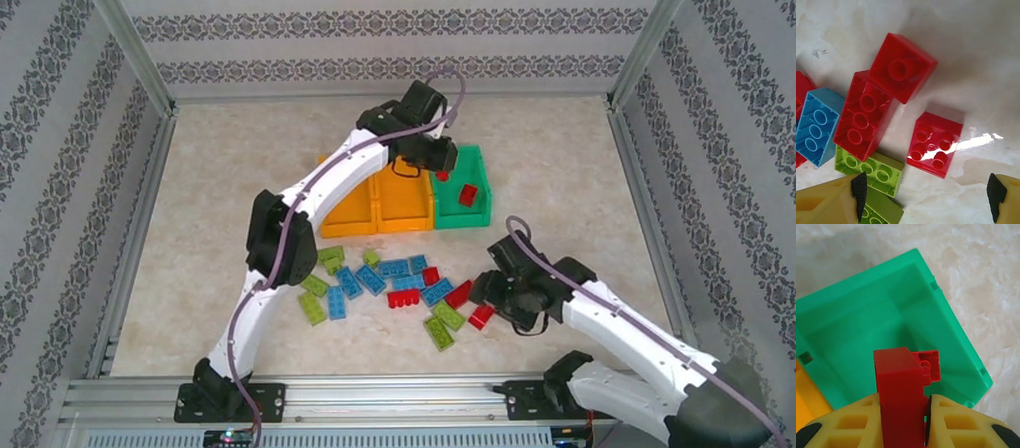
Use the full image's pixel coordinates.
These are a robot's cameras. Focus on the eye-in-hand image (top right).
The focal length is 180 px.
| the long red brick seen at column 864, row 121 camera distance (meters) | 0.14 |
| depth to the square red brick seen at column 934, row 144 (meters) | 0.13 |
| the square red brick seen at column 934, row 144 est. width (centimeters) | 3 |
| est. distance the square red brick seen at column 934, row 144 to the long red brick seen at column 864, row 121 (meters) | 0.06 |
